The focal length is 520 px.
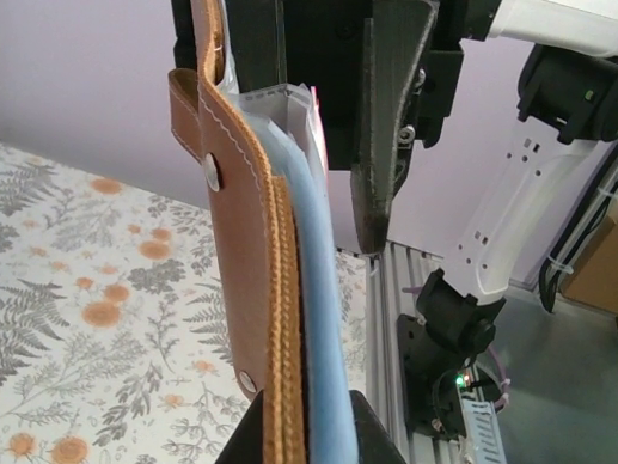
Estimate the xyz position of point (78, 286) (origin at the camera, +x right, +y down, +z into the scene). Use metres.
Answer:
(-0.271, 0.064, 0.603)

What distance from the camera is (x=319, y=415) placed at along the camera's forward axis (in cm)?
6.9

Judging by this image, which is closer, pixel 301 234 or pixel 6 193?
pixel 301 234

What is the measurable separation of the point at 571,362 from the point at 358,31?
770mm

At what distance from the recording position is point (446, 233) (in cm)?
92.0

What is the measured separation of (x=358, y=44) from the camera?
0.17 metres

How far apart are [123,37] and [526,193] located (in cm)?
63.2

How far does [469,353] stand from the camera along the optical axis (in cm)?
59.3

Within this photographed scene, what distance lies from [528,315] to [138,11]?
78.8 centimetres

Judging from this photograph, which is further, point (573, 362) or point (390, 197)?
point (573, 362)

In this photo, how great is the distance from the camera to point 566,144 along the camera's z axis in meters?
0.46

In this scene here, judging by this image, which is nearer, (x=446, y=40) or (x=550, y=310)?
(x=446, y=40)

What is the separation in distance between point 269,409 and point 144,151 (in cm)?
86.8

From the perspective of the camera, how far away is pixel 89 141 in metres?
0.88

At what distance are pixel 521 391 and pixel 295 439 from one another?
0.71 m

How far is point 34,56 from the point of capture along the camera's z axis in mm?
815

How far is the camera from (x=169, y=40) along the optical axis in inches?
31.01

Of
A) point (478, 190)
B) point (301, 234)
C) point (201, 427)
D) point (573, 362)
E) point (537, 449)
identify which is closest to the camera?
point (301, 234)

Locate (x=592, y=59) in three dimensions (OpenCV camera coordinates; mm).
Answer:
(232, -142, 424)

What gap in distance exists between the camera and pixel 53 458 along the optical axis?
0.43 m

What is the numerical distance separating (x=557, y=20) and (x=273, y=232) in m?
0.36

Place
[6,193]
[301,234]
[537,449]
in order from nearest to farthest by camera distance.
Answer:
1. [301,234]
2. [537,449]
3. [6,193]

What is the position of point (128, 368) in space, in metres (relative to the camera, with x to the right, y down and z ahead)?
(-0.185, 0.140, 0.527)
